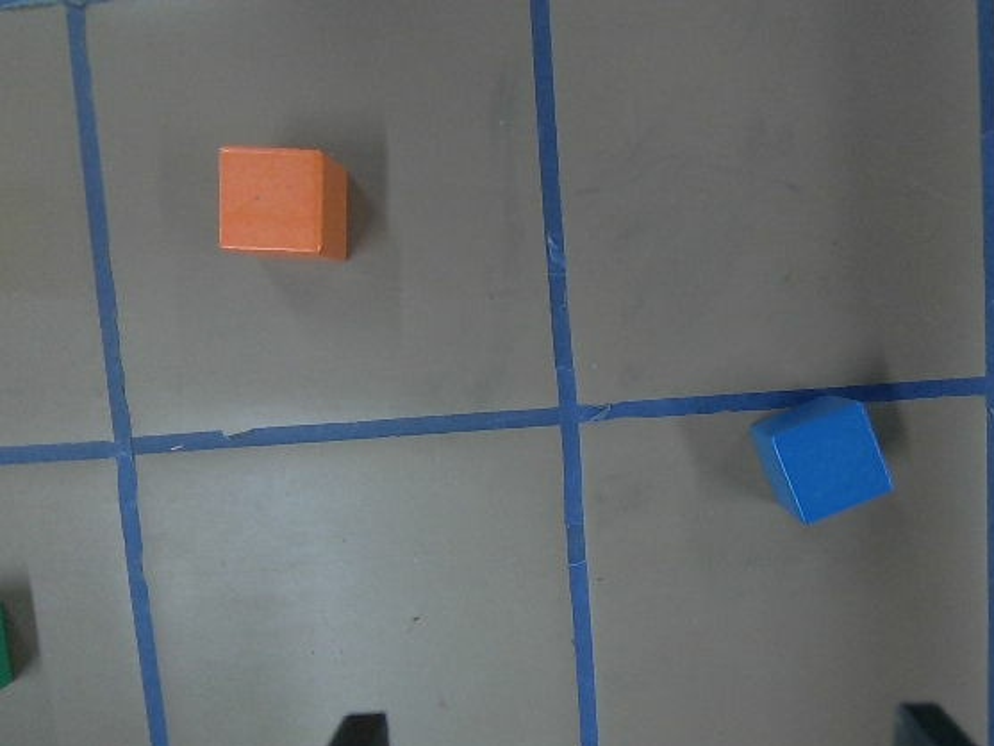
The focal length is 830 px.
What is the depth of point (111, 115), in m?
0.437
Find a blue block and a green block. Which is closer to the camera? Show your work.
Blue block: at (818, 450), depth ≈ 41.1 cm
Green block: at (6, 659), depth ≈ 46.3 cm
Compare the depths: 41.1 < 46.3
Closer to the camera: blue block
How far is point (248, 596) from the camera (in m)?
0.466
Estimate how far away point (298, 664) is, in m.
0.471
